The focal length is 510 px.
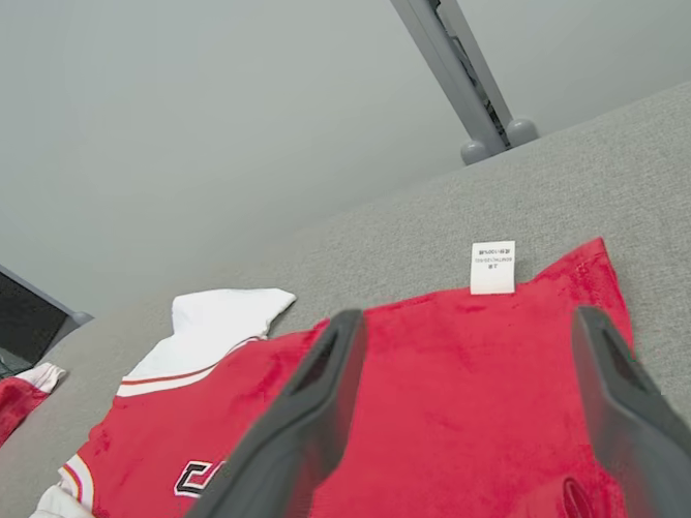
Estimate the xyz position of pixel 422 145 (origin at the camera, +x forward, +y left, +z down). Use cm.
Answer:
(73.3, -11.0, -16.2)

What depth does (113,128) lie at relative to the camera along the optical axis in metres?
0.85

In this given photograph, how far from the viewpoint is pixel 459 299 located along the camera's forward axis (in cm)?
28.9

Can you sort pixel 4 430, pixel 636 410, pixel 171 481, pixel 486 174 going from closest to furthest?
pixel 636 410 → pixel 171 481 → pixel 486 174 → pixel 4 430

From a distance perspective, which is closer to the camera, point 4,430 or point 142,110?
point 4,430

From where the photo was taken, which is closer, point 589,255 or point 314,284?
point 589,255

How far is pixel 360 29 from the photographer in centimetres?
64.3

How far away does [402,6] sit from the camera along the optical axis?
613 millimetres

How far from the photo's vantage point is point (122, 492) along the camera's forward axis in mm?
374

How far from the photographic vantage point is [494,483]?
0.690 feet

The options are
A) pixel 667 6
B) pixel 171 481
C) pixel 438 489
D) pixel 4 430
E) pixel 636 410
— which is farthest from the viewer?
pixel 4 430

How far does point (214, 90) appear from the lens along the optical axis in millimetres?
757

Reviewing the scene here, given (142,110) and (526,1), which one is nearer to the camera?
(526,1)

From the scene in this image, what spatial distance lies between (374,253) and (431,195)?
0.07 meters

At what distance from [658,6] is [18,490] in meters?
0.79

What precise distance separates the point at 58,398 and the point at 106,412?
0.13 metres

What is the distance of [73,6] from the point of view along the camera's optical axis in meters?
0.72

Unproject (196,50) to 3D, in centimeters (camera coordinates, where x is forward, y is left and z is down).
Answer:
(72.1, 18.4, -26.6)

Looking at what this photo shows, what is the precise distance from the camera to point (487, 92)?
66.1 centimetres

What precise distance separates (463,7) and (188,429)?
1.725 ft

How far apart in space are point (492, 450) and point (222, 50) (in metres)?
0.64

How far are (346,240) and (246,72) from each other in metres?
0.37

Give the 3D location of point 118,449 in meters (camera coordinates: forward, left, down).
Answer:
(0.412, 0.162, 0.139)
